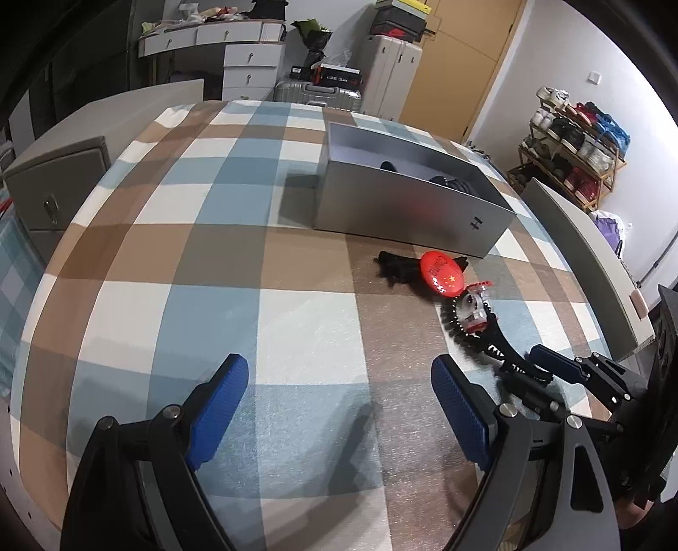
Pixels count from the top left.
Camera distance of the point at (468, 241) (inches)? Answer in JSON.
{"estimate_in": 9.0}
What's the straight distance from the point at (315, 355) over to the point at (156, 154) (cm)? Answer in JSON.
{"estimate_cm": 32.3}
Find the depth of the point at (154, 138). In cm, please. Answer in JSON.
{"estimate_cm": 26.6}
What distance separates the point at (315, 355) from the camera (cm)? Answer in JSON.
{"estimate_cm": 14.8}
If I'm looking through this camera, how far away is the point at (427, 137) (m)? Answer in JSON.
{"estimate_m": 0.489}
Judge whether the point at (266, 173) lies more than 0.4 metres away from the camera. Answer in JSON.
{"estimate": false}
